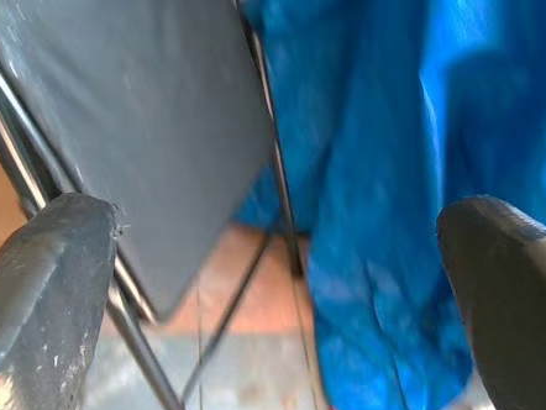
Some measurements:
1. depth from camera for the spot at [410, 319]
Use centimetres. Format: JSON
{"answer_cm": 83.2}
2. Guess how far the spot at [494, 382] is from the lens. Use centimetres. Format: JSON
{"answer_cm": 8.6}
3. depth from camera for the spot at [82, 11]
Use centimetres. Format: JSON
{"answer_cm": 40.9}
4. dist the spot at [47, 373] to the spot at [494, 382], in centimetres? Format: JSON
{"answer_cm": 7.0}
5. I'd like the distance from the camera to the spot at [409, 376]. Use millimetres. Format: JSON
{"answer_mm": 834}
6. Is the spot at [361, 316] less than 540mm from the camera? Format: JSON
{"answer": false}
